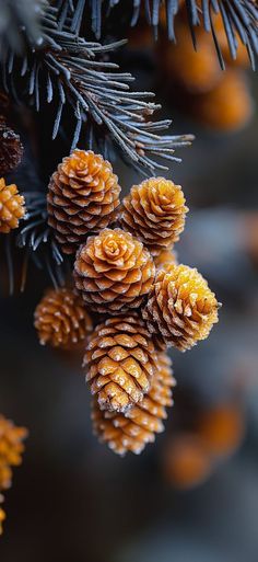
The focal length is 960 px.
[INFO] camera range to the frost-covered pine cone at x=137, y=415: 436 millimetres
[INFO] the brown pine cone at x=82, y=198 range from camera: 406 millimetres
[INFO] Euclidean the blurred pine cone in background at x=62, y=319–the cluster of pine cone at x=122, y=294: 39 millimetres
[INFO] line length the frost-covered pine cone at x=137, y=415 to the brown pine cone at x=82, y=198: 103 millimetres
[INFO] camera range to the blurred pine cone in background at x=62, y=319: 437 millimetres
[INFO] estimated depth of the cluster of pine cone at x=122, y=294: 412 millimetres
